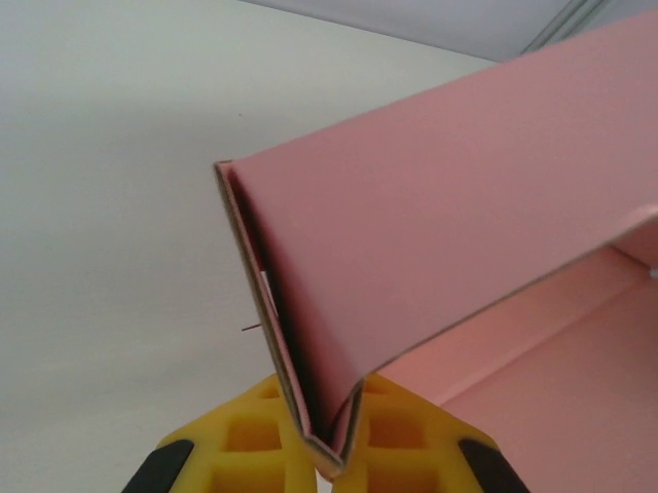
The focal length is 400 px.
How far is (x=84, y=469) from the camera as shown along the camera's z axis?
19.5 cm

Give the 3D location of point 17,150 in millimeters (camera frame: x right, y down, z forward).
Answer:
(-194, -61, 252)

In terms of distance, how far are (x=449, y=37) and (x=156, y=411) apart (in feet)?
2.144

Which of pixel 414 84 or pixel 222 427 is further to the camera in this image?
pixel 414 84

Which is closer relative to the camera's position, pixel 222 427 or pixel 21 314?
pixel 222 427

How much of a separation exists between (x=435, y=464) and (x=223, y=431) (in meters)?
0.034

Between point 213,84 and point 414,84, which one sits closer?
point 213,84

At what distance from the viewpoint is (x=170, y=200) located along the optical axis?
0.284 metres

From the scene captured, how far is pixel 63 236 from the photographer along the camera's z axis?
241 mm

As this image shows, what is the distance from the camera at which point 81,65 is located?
0.994 ft

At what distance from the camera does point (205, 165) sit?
31.1 centimetres

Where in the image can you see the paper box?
(442, 235)

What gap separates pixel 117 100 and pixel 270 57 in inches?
6.65

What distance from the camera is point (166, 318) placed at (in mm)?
245

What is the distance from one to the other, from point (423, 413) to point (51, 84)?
0.334m

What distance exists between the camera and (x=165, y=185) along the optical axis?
11.33 inches

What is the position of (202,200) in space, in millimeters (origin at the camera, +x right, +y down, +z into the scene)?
(-91, -34, 296)

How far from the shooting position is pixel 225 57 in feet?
1.247
